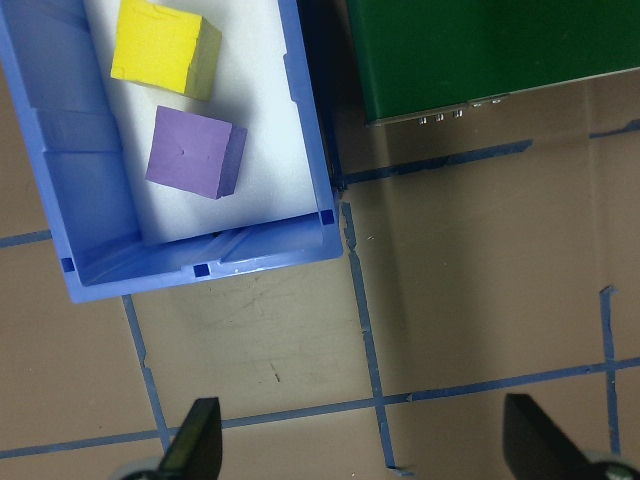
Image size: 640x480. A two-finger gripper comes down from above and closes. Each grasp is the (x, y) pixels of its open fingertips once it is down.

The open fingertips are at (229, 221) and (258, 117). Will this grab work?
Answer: No

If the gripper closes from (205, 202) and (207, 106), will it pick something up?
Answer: Yes

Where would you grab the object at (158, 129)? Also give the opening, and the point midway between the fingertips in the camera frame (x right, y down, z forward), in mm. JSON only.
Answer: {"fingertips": [[179, 201], [213, 99]], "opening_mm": 90, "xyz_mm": [-106, -74, 385]}

